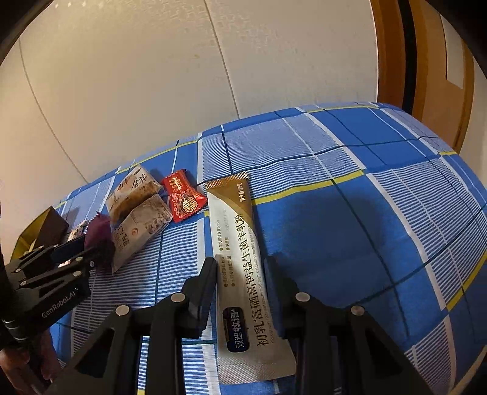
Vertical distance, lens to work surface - 12.4 cm
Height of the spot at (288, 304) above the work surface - 4.0 cm
